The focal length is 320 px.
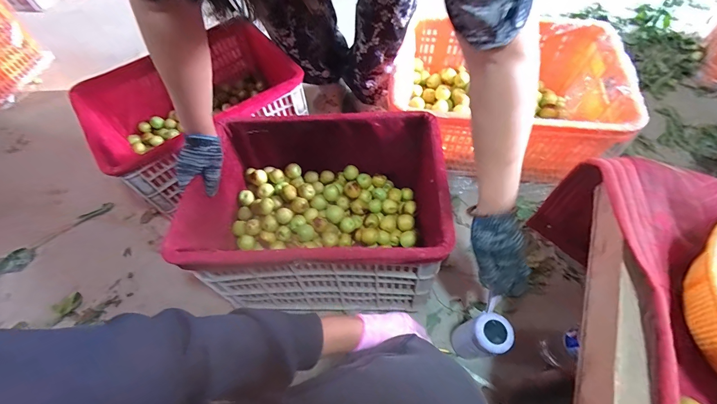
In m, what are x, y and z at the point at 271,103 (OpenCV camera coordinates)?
(-0.209, -0.236, 0.770)

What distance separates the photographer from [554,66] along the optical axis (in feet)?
3.040

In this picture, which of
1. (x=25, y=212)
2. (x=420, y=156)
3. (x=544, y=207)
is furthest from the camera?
(x=25, y=212)

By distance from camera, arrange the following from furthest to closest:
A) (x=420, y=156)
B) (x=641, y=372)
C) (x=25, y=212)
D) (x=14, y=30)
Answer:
(x=14, y=30) > (x=25, y=212) > (x=420, y=156) > (x=641, y=372)

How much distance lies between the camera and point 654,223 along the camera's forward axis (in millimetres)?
388

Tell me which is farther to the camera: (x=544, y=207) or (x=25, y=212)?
(x=25, y=212)

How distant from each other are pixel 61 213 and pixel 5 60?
820mm

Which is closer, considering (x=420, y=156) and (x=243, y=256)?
(x=243, y=256)

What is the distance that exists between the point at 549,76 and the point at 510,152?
2.194 feet

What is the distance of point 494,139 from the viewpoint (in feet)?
1.541

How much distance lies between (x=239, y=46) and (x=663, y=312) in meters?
1.036

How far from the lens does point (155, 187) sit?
748mm

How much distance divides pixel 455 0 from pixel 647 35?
1.315m

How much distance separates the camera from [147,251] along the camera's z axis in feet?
2.851

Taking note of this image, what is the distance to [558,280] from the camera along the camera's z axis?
775 mm

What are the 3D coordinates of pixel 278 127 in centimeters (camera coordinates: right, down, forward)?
(-18.2, -16.9, 72.5)

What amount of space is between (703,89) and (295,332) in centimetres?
148.0

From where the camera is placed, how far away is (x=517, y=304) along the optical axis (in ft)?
2.471

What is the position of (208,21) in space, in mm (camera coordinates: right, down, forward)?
(-341, -408, 727)

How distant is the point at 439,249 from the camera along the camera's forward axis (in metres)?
0.495

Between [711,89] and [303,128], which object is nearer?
[303,128]

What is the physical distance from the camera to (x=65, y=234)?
36.31 inches

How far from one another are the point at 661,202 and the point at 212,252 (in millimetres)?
646
